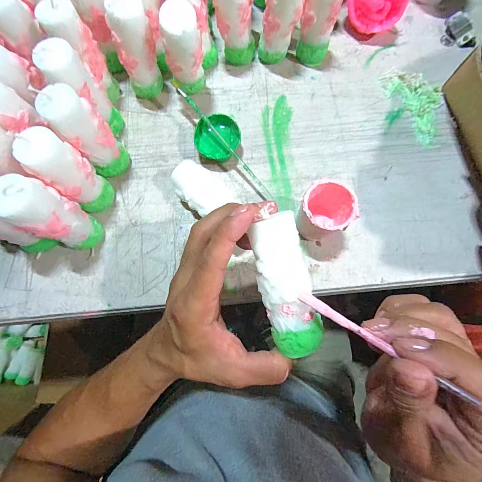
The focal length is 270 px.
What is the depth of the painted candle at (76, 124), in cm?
28.8
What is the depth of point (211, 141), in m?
0.315
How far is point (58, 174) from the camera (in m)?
0.258
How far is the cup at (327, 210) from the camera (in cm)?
28.5
